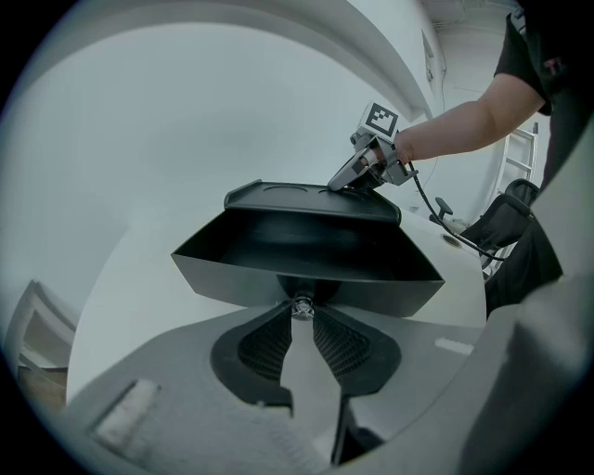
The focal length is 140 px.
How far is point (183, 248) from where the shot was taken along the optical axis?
0.437 ft

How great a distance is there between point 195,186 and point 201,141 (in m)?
0.124

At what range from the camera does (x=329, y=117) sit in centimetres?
42.5

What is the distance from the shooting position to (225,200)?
186mm

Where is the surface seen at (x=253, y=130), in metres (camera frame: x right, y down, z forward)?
(-0.128, -0.306, 0.338)

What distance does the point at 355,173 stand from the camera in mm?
228

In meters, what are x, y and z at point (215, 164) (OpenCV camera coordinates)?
(-0.229, -0.199, 0.332)

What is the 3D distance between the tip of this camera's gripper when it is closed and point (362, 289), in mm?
49

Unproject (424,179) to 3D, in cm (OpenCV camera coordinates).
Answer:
(131.0, -58.9, 110.3)

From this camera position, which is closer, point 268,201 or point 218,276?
point 218,276

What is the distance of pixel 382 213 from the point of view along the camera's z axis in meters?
0.177

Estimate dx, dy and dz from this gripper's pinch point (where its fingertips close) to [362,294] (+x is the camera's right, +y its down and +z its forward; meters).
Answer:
(0.051, 0.000, 0.006)

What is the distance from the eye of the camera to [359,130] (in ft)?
0.664

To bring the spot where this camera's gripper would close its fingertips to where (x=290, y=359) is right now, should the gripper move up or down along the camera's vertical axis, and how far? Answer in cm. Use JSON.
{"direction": "down", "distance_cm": 5.4}

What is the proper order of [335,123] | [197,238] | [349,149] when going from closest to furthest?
[197,238]
[335,123]
[349,149]

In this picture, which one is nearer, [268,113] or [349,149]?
[268,113]

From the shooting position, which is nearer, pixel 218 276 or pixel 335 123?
pixel 218 276

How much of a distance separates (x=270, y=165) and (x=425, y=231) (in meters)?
0.499

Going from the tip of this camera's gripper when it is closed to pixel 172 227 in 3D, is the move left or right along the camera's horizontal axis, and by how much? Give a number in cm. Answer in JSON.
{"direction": "left", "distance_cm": 29.5}

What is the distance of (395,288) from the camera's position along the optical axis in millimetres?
114

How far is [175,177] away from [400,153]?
1.695 ft

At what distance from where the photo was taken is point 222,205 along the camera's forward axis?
0.374 meters

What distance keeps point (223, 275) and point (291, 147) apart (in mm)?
454

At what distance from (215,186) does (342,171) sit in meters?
0.344

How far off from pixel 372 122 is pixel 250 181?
36.1 centimetres

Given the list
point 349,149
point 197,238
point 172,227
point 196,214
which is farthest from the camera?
point 349,149

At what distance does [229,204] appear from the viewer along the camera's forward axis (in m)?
0.185
